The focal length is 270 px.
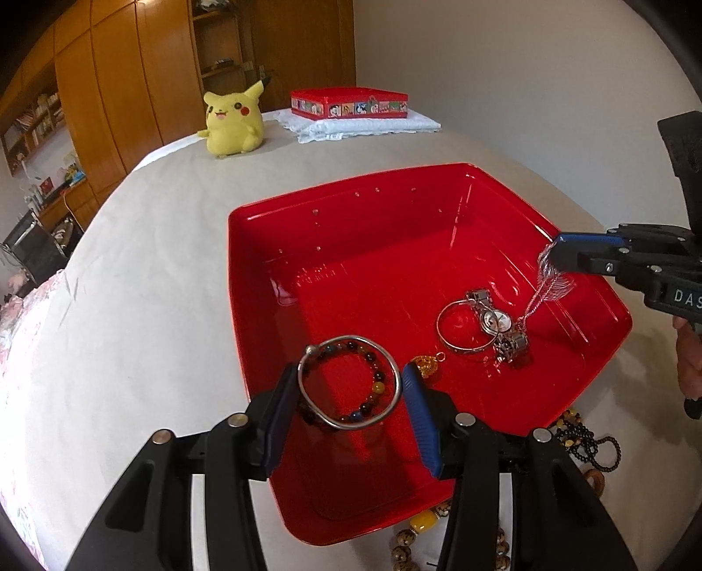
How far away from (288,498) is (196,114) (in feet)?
6.797

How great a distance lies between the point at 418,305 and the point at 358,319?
0.051 metres

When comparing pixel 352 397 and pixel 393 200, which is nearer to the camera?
pixel 352 397

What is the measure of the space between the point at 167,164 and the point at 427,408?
76.8 centimetres

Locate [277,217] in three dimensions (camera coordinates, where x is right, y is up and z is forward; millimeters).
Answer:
(-63, 70, 218)

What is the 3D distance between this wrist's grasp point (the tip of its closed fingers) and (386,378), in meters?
0.053

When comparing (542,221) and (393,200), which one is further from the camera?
(393,200)

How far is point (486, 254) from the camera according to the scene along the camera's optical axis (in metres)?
0.251

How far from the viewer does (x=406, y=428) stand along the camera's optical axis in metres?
0.153

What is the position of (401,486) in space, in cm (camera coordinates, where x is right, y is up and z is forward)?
(3.0, -11.1, 13.0)

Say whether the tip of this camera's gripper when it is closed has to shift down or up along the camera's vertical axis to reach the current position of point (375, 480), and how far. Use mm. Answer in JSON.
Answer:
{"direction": "down", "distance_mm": 72}

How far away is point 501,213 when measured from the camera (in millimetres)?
229

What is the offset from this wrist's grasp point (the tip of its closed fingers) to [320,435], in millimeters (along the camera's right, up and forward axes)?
(-18, -49, 20)

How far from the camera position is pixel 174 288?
0.232 meters

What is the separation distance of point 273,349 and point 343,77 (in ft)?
8.958

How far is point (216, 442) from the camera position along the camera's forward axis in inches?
2.46

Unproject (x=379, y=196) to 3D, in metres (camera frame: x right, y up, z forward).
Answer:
(0.027, 0.097, 0.241)

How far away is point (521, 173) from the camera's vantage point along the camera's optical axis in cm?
40.5

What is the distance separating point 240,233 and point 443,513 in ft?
0.796

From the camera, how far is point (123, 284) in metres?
0.242

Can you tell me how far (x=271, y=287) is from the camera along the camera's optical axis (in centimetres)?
22.9

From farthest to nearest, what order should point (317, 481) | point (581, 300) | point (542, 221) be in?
1. point (542, 221)
2. point (581, 300)
3. point (317, 481)

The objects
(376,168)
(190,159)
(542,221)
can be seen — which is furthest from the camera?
(190,159)

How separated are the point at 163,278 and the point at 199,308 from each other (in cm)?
8.1

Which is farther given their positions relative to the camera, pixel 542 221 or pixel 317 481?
pixel 542 221

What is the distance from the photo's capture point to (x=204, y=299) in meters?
0.222

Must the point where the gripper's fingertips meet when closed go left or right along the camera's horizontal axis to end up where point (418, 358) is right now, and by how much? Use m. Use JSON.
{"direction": "right", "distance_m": 0.047}
